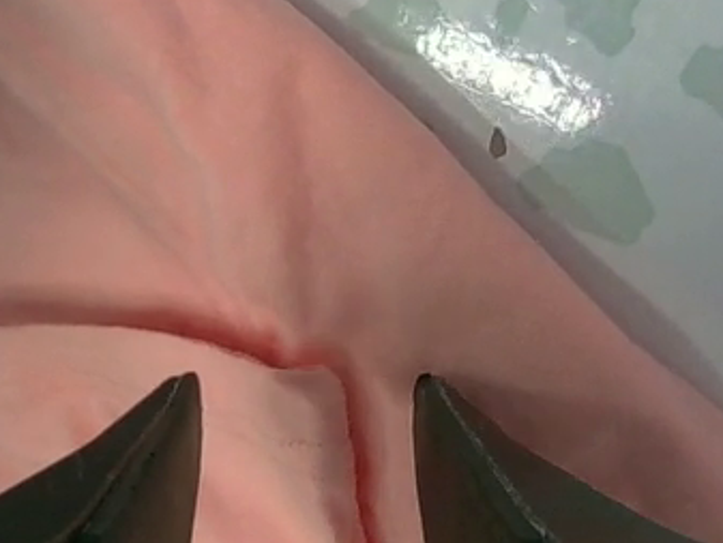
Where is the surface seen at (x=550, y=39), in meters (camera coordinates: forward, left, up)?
(0.132, -0.029, 0.036)

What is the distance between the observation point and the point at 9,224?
0.726ft

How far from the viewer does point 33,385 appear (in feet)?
0.744

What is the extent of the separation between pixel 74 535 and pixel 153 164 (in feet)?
0.342

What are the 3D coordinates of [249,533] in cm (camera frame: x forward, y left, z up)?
(20.5, 2.8, -6.4)

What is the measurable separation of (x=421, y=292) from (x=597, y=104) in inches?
1.66

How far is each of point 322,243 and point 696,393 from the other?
0.221ft

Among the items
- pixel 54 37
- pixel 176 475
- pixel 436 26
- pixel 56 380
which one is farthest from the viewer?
pixel 56 380

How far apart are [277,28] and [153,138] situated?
37mm

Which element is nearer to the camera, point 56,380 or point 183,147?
point 183,147

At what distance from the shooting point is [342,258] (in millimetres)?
153

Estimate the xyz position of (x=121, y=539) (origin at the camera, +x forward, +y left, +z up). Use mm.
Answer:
(85, 25, -28)

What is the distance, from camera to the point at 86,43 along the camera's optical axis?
0.162 meters

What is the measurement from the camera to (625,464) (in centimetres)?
14.1

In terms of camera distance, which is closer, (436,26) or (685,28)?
(685,28)

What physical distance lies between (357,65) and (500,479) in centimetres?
8.0

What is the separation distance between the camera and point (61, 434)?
0.777 feet

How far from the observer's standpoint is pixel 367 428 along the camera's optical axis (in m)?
0.165

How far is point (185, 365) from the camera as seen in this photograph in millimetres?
187

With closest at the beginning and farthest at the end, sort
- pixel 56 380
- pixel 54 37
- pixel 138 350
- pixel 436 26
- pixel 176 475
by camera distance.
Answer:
pixel 176 475 → pixel 436 26 → pixel 54 37 → pixel 138 350 → pixel 56 380

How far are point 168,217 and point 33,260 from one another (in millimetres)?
66

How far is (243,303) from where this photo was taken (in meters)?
0.169

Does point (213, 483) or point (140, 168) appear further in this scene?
point (213, 483)
